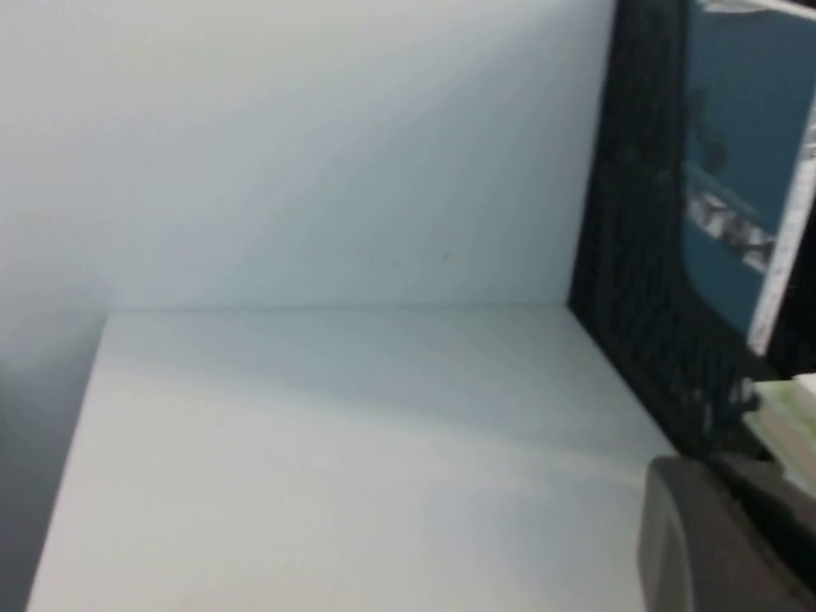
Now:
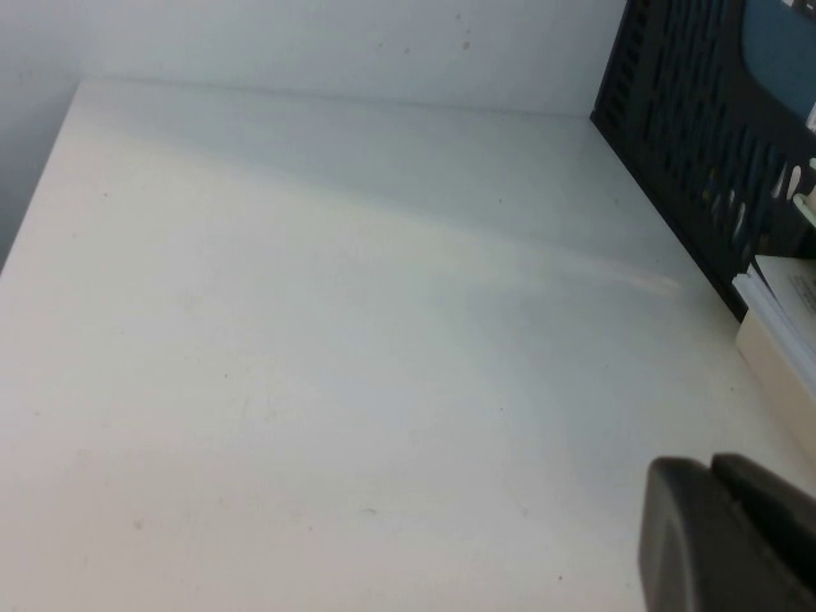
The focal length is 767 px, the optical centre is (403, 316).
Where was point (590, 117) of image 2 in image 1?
[566, 304]
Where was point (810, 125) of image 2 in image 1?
[750, 342]
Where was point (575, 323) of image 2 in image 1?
[562, 532]
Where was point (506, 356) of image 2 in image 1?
[500, 576]
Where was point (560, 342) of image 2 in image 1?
[549, 555]
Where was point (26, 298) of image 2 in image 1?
[65, 561]
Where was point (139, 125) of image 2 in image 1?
[159, 361]
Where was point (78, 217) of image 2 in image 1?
[108, 467]
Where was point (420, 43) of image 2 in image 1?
[405, 259]
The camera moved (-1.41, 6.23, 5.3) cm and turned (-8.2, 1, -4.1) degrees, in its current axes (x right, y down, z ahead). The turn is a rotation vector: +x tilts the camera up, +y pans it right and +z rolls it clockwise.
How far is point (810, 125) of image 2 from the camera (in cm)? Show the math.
Match in image 1: (750, 342)
Lens distortion: small
With the camera's turn undone = (750, 342) rotated by (8.2, -1, 4.1) degrees = (736, 256)
Parallax in y = 256 − 125 = 131 px
Pixels from centre = 256 − 316 = -60 px
Depth = (focal length × move down − pixels from centre × move ahead) ÷ parallax = (767 × 6.23 − (-60) × 5.3) ÷ 131 = (4778.41 − (-318)) ÷ 131 = 5096.41 ÷ 131 = 38.9 cm
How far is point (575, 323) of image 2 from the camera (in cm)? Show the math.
Match in image 1: (562, 532)
Lens distortion: small
With the camera's turn undone = (562, 532) rotated by (8.2, -1, 4.1) degrees = (532, 427)
Parallax in y = 427 − 323 = 104 px
Pixels from centre = 427 − 316 = 111 px
Depth = (focal length × move down − pixels from centre × move ahead) ÷ parallax = (767 × 6.23 − 111 × 5.3) ÷ 104 = (4778.41 − 588.3) ÷ 104 = 4190.11 ÷ 104 = 40.3 cm
